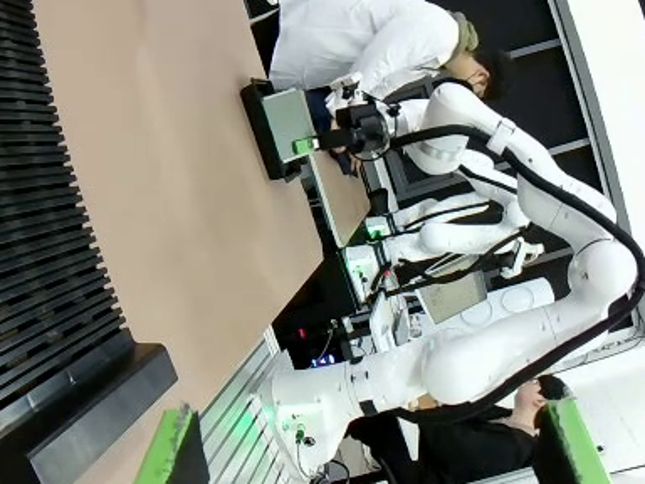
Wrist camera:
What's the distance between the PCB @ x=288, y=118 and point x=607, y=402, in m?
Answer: roughly 4.445 m
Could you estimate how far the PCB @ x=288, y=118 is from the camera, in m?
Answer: Somewhere near 1.064 m.
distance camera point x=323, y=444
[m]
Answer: About 1.113 m.
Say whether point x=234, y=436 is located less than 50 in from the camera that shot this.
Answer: Yes
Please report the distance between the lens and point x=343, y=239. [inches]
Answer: 88.1 in or so.
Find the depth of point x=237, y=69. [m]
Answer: Roughly 1.015 m.
